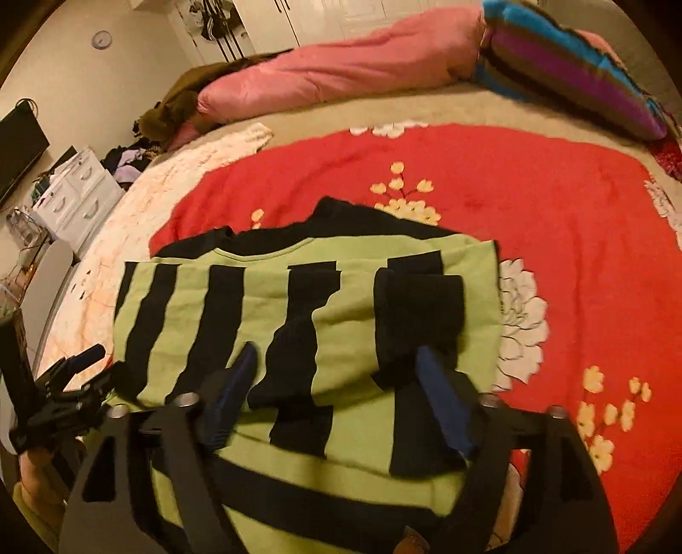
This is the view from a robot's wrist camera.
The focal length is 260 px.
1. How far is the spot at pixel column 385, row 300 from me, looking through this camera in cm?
15.3 cm
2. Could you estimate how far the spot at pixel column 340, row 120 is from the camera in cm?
46.4 cm
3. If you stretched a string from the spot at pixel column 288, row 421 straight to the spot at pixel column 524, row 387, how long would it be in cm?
16.6 cm
